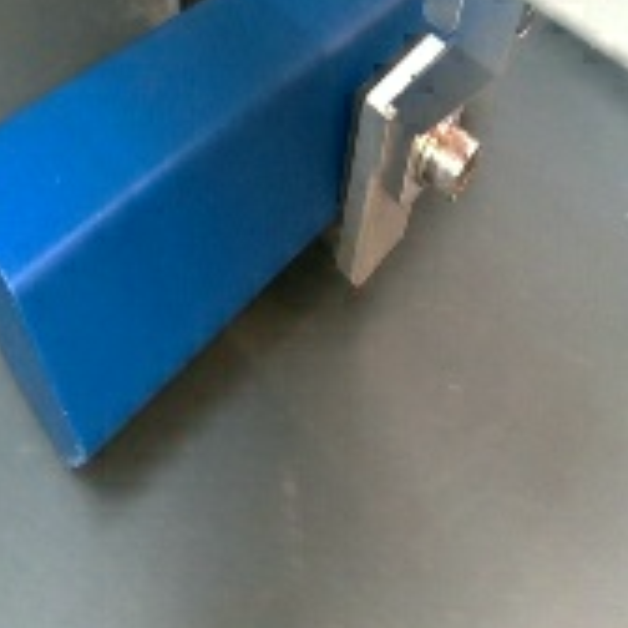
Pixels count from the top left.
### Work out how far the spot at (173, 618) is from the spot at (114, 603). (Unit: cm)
Roughly 1.2 cm

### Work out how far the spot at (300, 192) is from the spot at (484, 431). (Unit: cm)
Roughly 5.8 cm

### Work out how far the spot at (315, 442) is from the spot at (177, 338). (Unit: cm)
Roughly 3.5 cm

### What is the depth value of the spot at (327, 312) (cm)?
Roughly 14.7 cm

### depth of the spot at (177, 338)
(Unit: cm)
Roughly 12.3 cm

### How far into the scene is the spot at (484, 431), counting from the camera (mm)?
Roughly 139 mm

